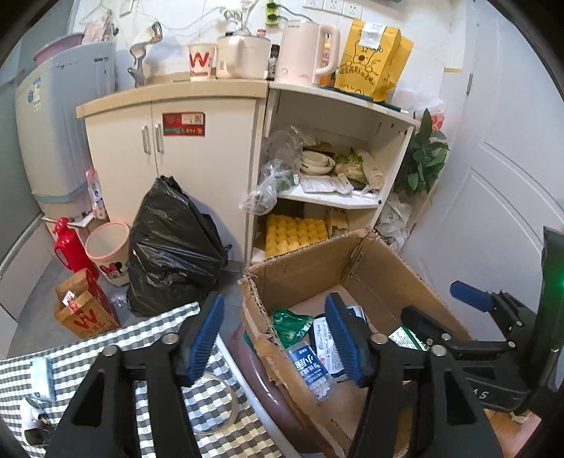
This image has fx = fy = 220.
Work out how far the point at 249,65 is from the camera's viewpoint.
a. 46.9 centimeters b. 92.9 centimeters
a.
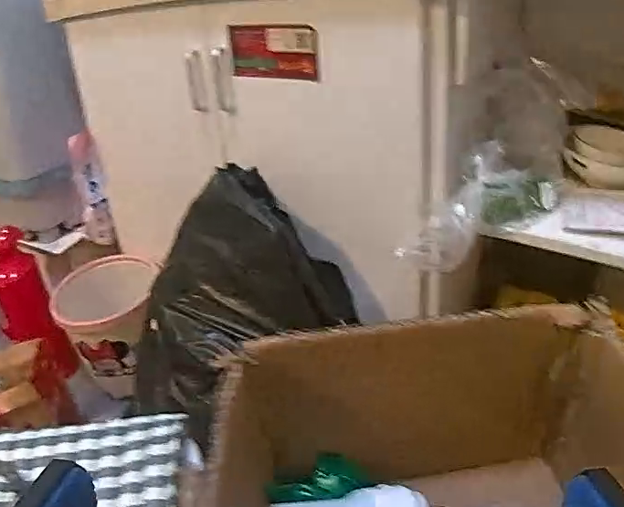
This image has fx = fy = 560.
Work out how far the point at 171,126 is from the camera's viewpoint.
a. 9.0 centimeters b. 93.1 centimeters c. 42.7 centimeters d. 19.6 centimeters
b.
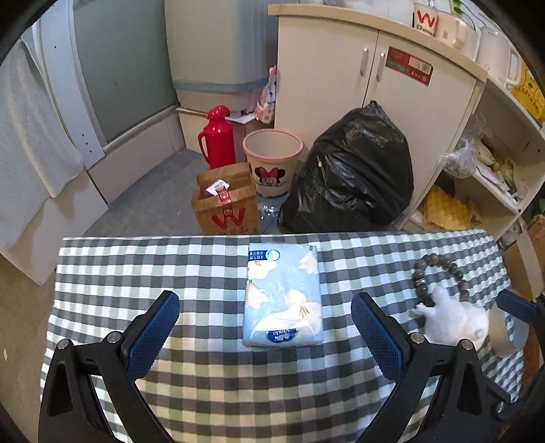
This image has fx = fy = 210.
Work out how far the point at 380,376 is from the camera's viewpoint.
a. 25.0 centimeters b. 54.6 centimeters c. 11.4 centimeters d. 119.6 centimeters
c.
